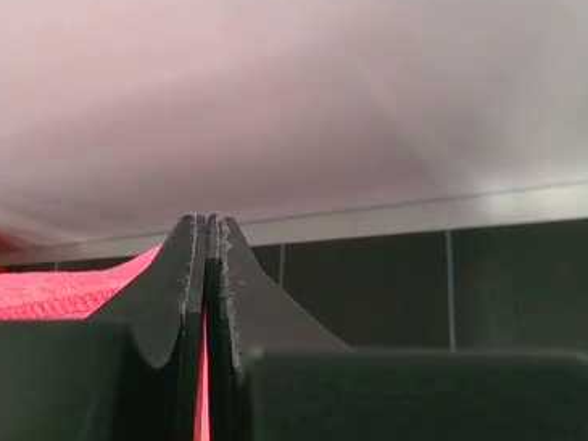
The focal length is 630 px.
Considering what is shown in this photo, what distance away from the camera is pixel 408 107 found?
26.5 centimetres

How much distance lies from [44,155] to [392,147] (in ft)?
0.599

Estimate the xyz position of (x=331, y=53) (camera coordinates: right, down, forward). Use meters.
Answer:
(0.013, -0.060, 0.226)

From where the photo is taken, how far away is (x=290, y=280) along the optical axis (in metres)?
0.399

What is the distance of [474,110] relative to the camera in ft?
0.869

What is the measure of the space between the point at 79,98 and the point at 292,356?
0.840 ft

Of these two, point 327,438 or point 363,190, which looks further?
point 363,190

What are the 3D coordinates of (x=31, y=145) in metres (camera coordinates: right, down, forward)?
(-0.138, -0.039, 0.316)

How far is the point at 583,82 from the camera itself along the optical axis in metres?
0.244

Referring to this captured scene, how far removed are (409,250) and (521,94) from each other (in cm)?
13.5

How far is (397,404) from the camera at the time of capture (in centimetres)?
3.4

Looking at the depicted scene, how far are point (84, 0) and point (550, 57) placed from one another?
162 mm

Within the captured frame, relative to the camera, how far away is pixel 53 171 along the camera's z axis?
34.8cm

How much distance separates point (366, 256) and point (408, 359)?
0.346 metres

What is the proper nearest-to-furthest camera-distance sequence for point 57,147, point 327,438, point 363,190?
1. point 327,438
2. point 57,147
3. point 363,190

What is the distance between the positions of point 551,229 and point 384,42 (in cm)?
16.6

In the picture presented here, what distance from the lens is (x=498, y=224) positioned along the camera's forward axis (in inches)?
13.73

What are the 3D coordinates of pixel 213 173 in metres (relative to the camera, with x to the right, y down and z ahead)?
(-0.044, -0.026, 0.341)

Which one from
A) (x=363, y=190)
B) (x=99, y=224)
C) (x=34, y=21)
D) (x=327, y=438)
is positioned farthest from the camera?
(x=99, y=224)

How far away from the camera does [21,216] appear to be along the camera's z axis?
0.440 m

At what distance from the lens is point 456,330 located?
1.132ft

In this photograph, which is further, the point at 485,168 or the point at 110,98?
the point at 485,168

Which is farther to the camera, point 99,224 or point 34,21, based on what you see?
point 99,224
